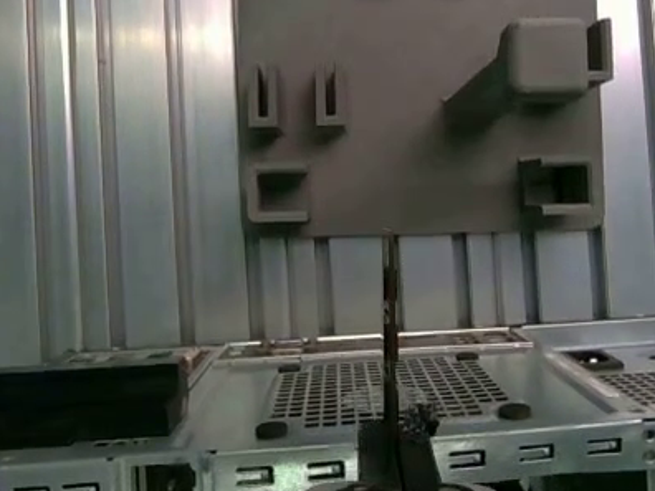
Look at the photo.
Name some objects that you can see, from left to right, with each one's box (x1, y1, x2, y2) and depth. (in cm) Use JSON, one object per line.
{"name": "black plastic part", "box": [245, 64, 283, 139], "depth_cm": 36.2}
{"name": "black plastic part", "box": [245, 162, 309, 228], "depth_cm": 35.1}
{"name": "black plastic part", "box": [255, 420, 288, 440], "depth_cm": 21.5}
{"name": "black plastic part", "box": [314, 64, 349, 134], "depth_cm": 36.3}
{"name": "black plastic part", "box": [498, 402, 533, 422], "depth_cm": 22.0}
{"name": "black plastic part", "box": [564, 349, 624, 372], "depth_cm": 33.6}

